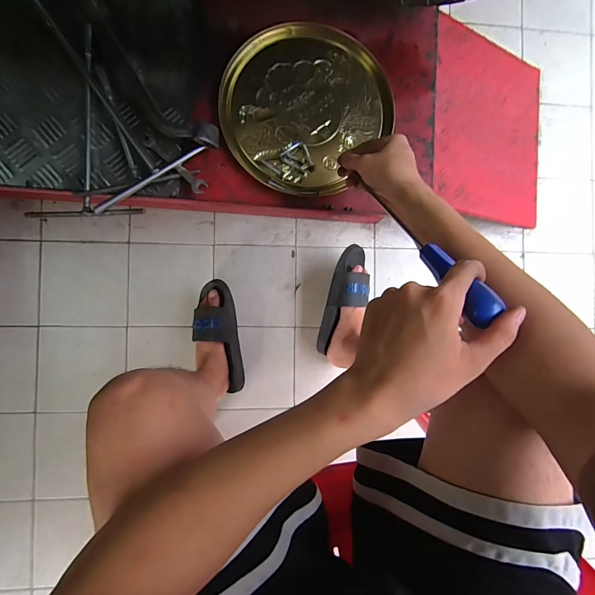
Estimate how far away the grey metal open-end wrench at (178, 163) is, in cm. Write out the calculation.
Edges: (142, 182), (205, 182)
True size across the line of sight ≈ 9.3 cm
Size in pixels = 205 - 142 = 63 px
Focal length ≈ 340 px
Depth = focal length * true size / size in pixels = 340 * 9.3 / 63 = 50.2 cm
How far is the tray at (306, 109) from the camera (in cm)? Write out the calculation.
Edges: (217, 109), (394, 109)
True size across the line of sight ≈ 27.2 cm
Size in pixels = 394 - 217 = 177 px
Depth = focal length * true size / size in pixels = 340 * 27.2 / 177 = 52.2 cm
